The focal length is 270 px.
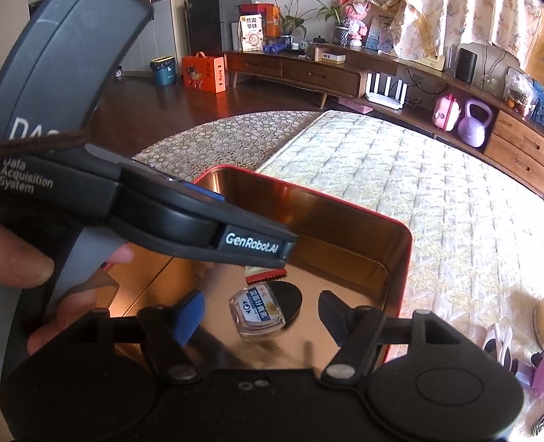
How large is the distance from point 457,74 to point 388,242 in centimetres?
168.0

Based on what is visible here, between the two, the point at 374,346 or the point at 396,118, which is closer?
the point at 374,346

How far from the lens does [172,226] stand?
0.256 feet

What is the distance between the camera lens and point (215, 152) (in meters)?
0.384

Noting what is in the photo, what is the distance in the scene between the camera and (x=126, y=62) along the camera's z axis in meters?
2.864

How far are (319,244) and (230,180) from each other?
101 mm

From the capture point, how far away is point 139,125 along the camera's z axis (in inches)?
65.22

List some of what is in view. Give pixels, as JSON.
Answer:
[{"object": "small clear jar", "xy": [257, 316]}]

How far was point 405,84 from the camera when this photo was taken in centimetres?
136.3

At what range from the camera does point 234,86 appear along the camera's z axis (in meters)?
2.066

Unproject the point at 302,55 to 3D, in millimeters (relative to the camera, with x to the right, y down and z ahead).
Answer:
(217, -1138, 1582)

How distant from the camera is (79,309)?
93 mm

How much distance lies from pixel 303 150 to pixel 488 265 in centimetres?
29.2

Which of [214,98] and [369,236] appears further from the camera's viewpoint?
[214,98]

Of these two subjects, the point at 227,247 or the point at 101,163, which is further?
the point at 227,247

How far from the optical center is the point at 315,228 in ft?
0.782

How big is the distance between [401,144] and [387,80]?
54.80 inches

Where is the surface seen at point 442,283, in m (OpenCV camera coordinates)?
(0.168, 0.059, 0.218)
